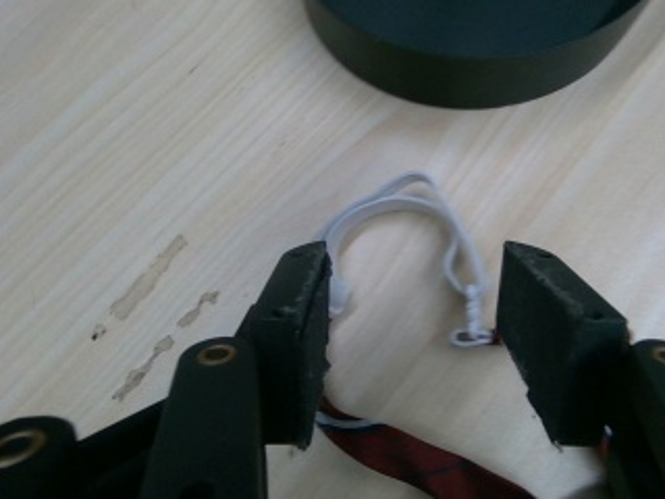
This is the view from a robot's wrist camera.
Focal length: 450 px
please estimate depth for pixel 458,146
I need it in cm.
17.2 cm.

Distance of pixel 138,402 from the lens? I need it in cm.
16.7 cm.

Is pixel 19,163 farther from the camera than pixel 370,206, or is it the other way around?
Pixel 19,163.

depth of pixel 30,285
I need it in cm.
18.8 cm.

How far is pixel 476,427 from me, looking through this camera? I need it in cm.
14.4 cm.

